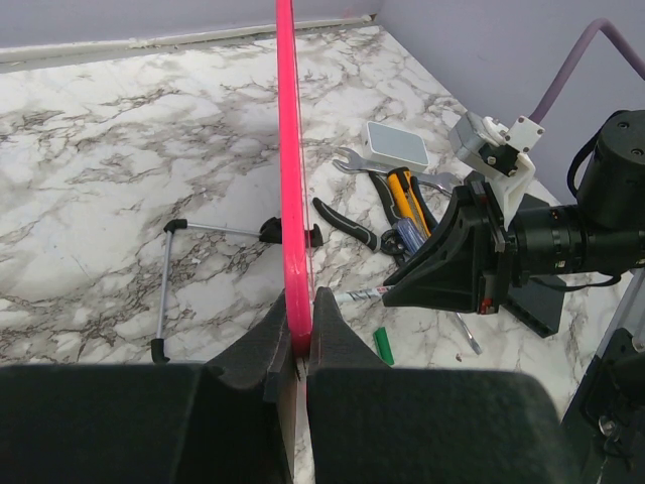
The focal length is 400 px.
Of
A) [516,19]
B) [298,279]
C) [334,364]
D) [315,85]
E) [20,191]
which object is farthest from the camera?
[516,19]

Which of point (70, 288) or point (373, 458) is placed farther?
point (70, 288)

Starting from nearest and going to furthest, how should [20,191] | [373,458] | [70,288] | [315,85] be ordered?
[373,458]
[70,288]
[20,191]
[315,85]

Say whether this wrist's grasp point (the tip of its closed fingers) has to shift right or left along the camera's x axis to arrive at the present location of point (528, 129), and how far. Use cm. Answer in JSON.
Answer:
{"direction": "right", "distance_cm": 13.2}

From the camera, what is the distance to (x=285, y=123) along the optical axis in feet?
0.396

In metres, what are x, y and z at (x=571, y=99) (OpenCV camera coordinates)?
(0.438, -0.263, 0.695)

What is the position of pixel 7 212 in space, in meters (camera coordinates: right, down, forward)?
(-0.294, -0.032, 0.361)

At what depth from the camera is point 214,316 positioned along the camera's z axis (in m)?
0.384

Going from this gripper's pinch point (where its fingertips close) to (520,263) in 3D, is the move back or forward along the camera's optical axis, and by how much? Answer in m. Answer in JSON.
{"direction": "forward", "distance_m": 0.154}

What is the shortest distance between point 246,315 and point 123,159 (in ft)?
0.732

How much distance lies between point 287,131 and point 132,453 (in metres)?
0.102

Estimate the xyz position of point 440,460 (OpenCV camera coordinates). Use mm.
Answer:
(9, 16, 30)

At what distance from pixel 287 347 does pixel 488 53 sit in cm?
84.1

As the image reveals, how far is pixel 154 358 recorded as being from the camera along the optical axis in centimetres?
34.2

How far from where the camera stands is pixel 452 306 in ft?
1.150

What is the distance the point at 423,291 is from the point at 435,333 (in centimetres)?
14.6

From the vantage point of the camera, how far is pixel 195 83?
1.780 feet

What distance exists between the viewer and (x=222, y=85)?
22.07 inches

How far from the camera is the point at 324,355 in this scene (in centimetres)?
8.5

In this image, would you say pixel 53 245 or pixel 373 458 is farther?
pixel 53 245

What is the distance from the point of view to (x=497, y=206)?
293mm

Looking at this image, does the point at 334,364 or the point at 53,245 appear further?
the point at 53,245

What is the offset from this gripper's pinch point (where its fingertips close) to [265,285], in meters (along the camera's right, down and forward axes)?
(-0.058, 0.023, 0.273)

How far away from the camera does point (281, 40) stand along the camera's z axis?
0.143 m

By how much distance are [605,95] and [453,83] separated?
279 mm

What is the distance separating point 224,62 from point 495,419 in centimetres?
65.2

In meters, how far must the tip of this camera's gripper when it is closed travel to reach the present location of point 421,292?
0.223
